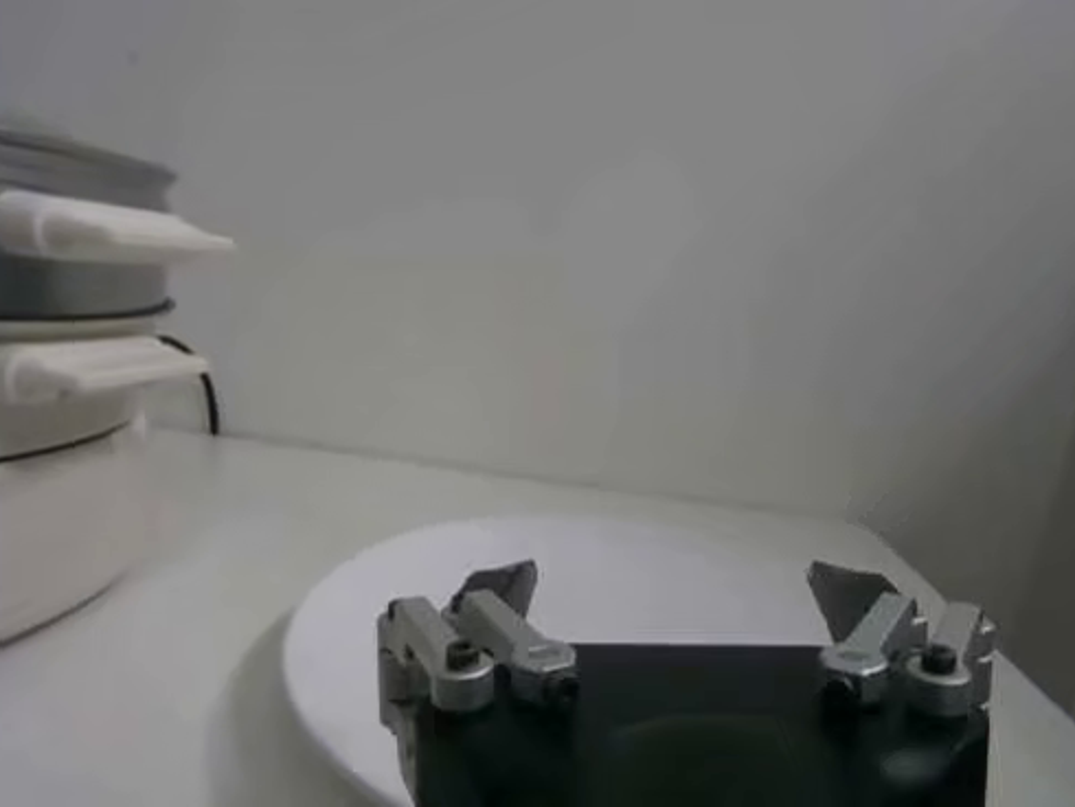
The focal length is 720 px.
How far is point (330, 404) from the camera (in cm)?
67.2
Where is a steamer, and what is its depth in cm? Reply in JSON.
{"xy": [20, 220], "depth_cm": 27.3}
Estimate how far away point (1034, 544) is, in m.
0.752
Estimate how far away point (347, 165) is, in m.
0.638
